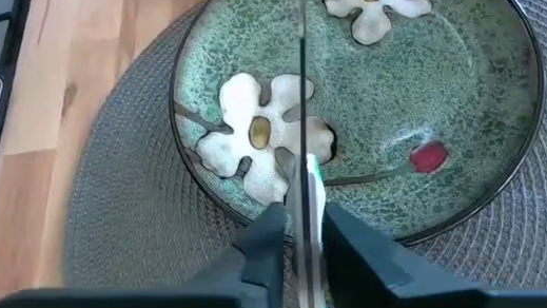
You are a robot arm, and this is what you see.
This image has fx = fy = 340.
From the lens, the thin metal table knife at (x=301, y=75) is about 23.0 centimeters away.
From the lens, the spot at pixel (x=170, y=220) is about 21.4 centimeters away.
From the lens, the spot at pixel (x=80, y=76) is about 27.2 centimeters away.
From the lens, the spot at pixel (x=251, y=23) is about 24.9 centimeters away.
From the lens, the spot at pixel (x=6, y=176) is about 25.1 centimeters away.
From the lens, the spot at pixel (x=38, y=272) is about 21.9 centimeters away.
